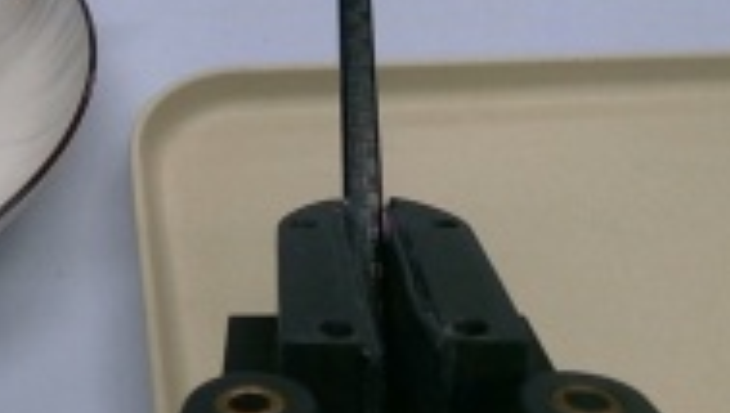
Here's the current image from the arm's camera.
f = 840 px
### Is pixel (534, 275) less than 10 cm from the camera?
no

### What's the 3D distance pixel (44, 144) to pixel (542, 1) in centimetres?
roughly 20.5 cm

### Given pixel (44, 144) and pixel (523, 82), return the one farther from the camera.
Pixel (523, 82) is more distant.

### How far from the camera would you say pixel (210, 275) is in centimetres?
Pixel (210, 275) sits about 21.1 cm away.

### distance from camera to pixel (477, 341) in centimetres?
7.1 cm, roughly.

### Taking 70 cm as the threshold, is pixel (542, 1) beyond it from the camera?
no

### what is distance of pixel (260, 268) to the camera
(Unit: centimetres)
Roughly 21.7 cm from the viewpoint.

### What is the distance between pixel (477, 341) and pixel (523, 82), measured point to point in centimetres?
About 22.3 cm apart.

